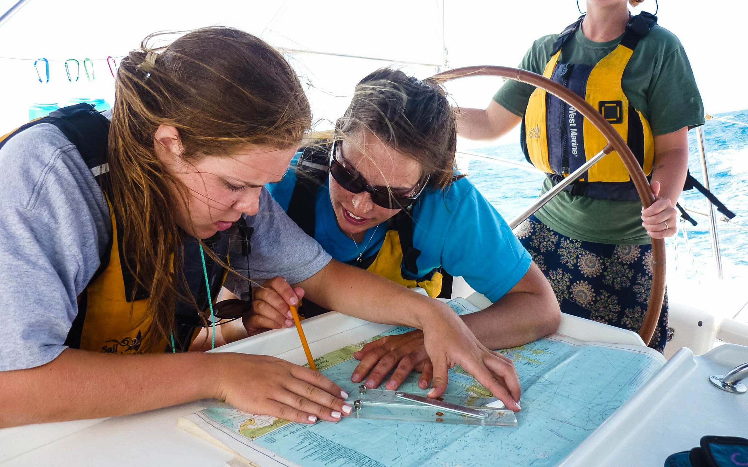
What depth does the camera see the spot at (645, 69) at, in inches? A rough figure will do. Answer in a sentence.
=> The distance from the camera to the spot at (645, 69) is 84 in.
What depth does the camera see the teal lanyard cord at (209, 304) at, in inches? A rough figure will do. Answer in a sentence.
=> The distance from the camera to the teal lanyard cord at (209, 304) is 63 in.
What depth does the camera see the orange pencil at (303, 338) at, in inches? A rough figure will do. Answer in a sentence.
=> The distance from the camera to the orange pencil at (303, 338) is 57 in.
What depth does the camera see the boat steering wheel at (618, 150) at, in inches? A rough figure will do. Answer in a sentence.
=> The distance from the camera to the boat steering wheel at (618, 150) is 74 in.
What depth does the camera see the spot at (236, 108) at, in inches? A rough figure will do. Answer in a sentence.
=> The distance from the camera to the spot at (236, 108) is 50 in.
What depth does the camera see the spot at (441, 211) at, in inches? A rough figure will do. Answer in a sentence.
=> The distance from the camera to the spot at (441, 211) is 69 in.
